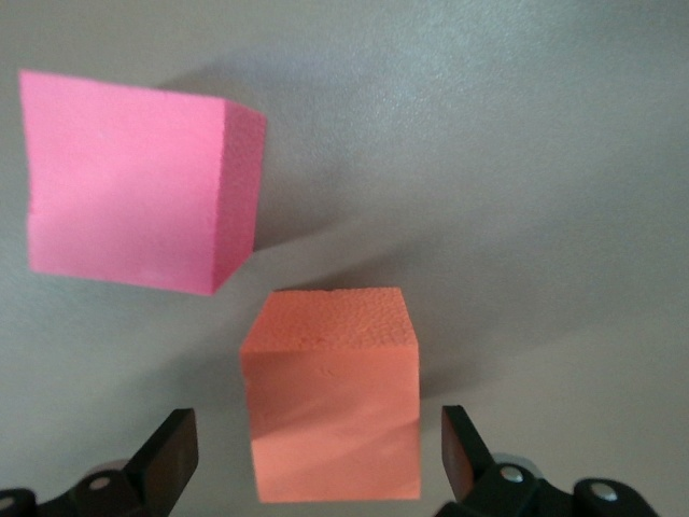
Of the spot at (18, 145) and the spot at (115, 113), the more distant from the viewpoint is the spot at (18, 145).
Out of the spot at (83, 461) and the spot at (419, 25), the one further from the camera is the spot at (83, 461).
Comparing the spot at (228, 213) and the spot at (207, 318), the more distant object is the spot at (207, 318).
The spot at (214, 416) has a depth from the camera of 21 centimeters.
